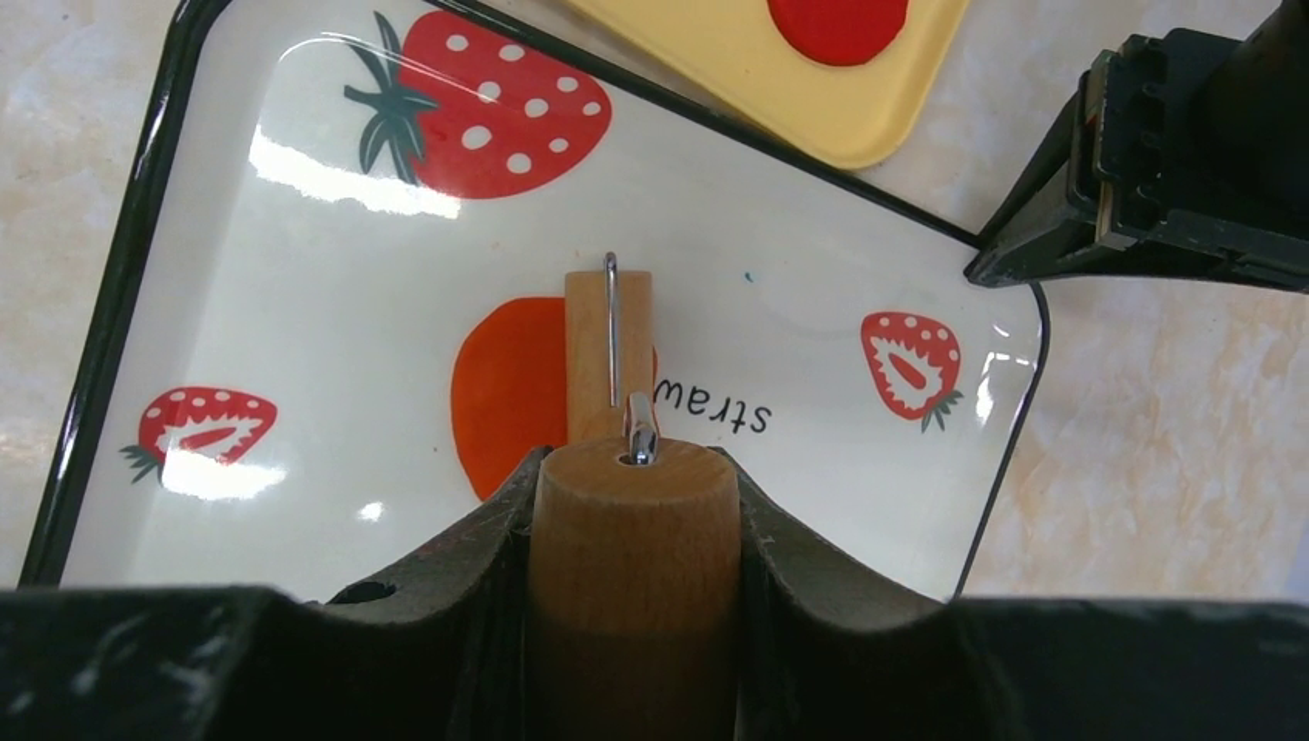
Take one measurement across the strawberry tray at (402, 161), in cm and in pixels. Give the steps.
Physical size: about 38.4 cm
Edges: (103, 285), (1047, 337)
Apparent size = sqrt((1047 - 103)^2 + (337 - 285)^2) = 945 px
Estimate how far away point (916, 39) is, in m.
0.28
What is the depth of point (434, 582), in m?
0.08
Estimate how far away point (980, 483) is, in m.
0.33
